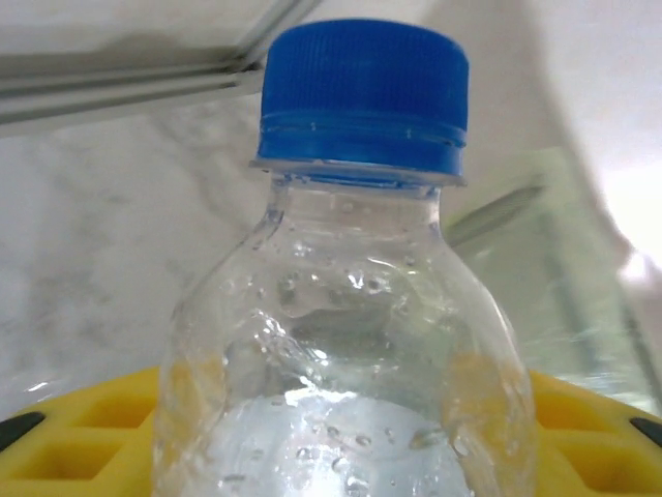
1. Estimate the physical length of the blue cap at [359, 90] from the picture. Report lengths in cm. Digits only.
3.6
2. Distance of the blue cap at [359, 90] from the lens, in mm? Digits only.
64
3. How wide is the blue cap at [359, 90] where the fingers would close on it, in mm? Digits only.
22
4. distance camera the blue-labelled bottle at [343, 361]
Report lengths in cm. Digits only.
6.3
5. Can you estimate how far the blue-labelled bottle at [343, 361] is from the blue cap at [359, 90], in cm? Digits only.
4.3
